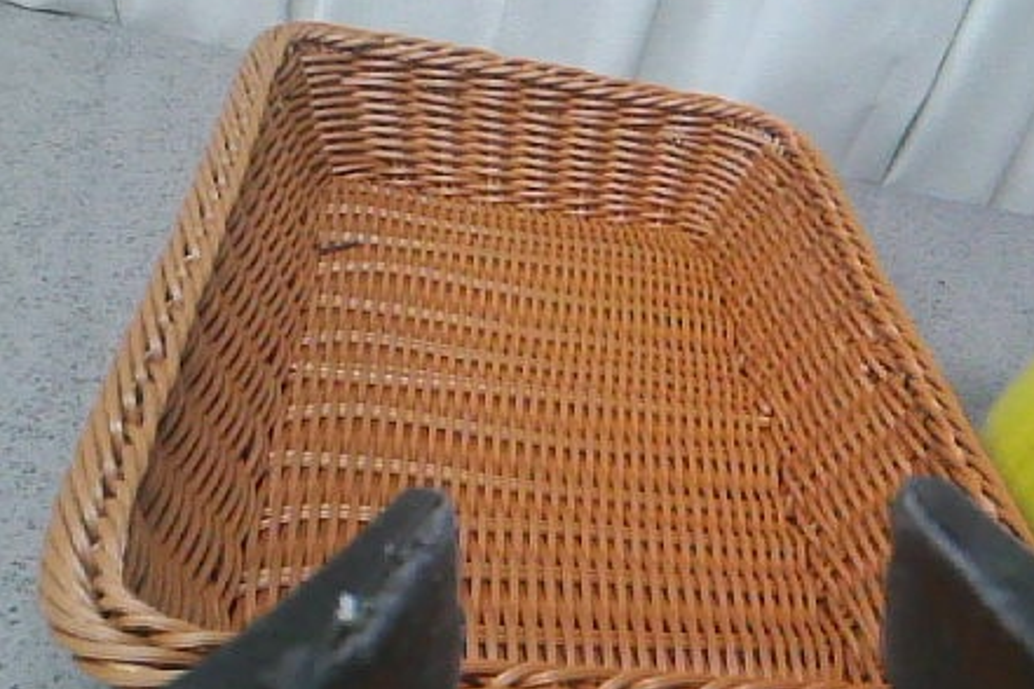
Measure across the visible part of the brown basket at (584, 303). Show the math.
Real size ≈ 24.2 cm
Opposite edges: (126, 333), (1022, 518)
Size in pixels = √((1022 - 126)² + (518 - 333)²) = 915 px
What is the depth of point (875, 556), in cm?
35.2
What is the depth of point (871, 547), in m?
0.355
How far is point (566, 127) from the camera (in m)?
0.502
